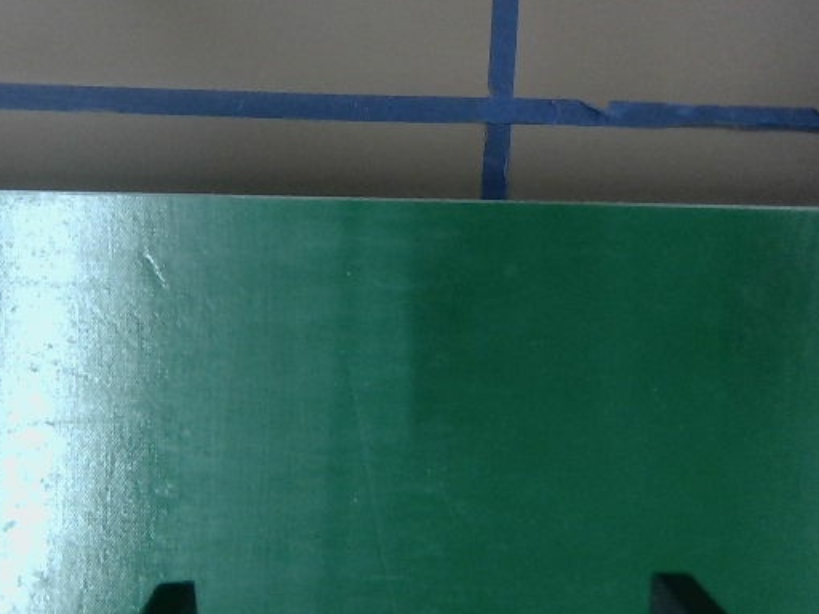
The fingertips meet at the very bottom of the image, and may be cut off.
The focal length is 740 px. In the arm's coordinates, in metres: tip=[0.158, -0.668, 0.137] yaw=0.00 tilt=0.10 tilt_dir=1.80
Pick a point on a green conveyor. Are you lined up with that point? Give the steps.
Green conveyor: at (421, 432)
Going straight down, the gripper lands at: (407, 507)
Error right in the image ~ 0.004 m
Error up in the image ~ 0.023 m
Image right, in the arm's axes = (cos(yaw), sin(yaw)) = (cos(0.00), sin(0.00)) = (1.000, 0.000)
Image up, in the arm's axes = (-sin(yaw), cos(yaw)) = (0.000, 1.000)
Move = error right * image right + error up * image up = 0.004 * (1.000, 0.000) + 0.023 * (0.000, 1.000) = (0.004, 0.023) m
Goal = tip + move = (0.158, -0.668) + (0.004, 0.023) = (0.162, -0.645) m
Length of the move = sqrt(0.004**2 + 0.023**2) = 0.023 m
Lined up (within 0.02 m)? 0.023 >= 0.02, so no
